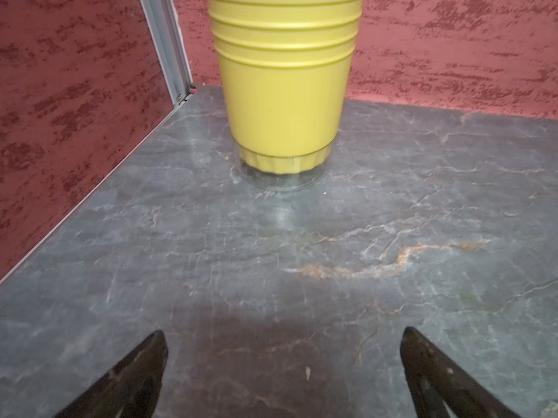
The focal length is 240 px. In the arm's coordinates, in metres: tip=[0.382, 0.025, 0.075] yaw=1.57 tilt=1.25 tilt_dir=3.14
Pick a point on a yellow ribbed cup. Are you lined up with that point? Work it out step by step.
Yellow ribbed cup: pixel (284, 83)
Going straight down, the gripper lands at: (282, 377)
Offset right in the picture ≈ 0.000 m
Offset up in the picture ≈ 0.142 m
Picture right, in the arm's axes = (cos(yaw), sin(yaw)) = (cos(1.57), sin(1.57)) = (0.001, 1.000)
Picture up, in the arm's axes = (-sin(yaw), cos(yaw)) = (-1.000, 0.001)
Move = offset right × picture right + offset up × picture up = 0.000 × (0.001, 1.000) + 0.142 × (-1.000, 0.001) = (-0.142, 0.000) m
Target = tip + move = (0.382, 0.025) + (-0.142, 0.000) = (0.240, 0.025) m
Length of the move = √((-0.142)² + 0.000²) = 0.142 m
Lined up (within 0.02 m)? 0.142 ≥ 0.02, so no
